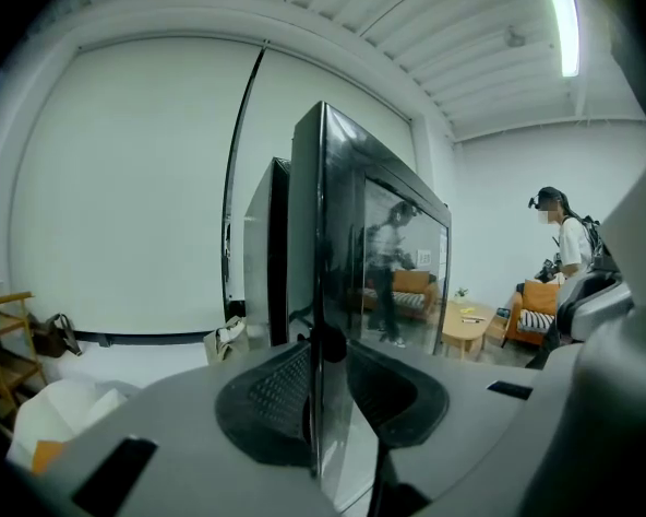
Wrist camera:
Distance to the point at <466, 282> exceeds distance to the point at <218, 320> by how much? Tell me briefly. -> 41.2 inches more distance.
Distance to the point at <456, 129> exceeds distance to the point at <322, 298> by how much? Tell me briefly. -> 65.1 inches more distance.
Distance to the point at <468, 355> exceeds distance to the point at <350, 134> by how much? Tell me briefly. -> 26.4 inches more distance.
Are the camera and the point at <210, 225> separated by more than 20 inches? Return a boolean. -> True
